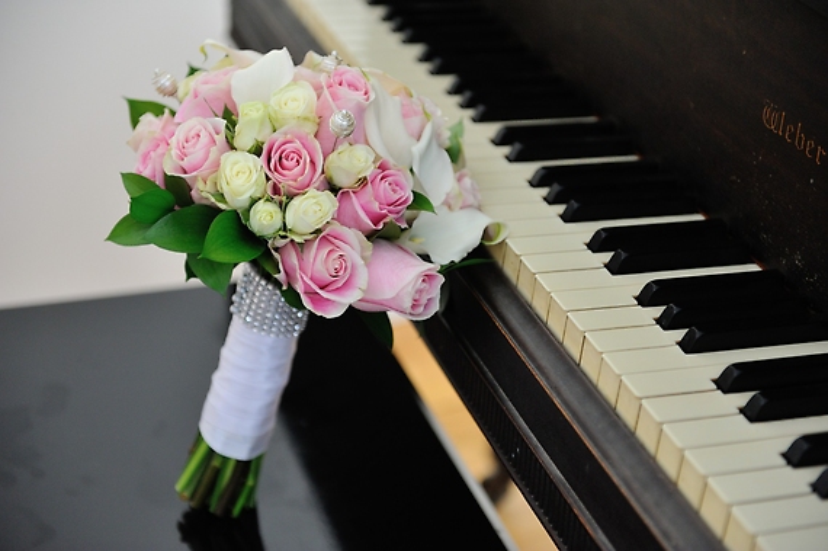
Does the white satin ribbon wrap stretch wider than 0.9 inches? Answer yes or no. Yes.
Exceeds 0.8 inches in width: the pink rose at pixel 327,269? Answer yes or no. Yes.
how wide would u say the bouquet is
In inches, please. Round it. 7 inches.
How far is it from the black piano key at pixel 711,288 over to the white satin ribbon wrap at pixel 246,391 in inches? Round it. 11 inches.
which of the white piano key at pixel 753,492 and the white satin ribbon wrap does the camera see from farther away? The white satin ribbon wrap.
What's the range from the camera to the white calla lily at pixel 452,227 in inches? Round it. 38 inches.
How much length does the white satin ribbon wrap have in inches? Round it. 3 inches.
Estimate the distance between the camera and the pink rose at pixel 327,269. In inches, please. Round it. 35 inches.
